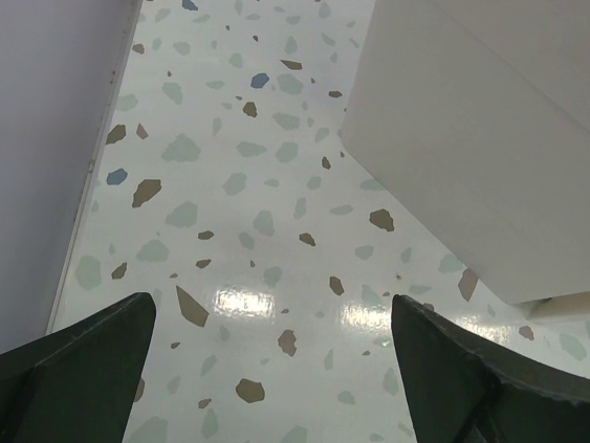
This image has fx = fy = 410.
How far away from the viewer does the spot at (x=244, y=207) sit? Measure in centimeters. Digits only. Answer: 29.5
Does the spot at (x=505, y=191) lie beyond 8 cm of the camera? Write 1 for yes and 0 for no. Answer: 1
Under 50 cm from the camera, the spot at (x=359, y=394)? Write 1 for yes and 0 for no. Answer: 1
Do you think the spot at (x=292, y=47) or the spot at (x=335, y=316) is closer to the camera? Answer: spot at (x=335, y=316)
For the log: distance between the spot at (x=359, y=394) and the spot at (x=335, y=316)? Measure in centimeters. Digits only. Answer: 5.2
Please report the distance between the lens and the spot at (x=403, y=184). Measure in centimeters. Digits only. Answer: 27.7
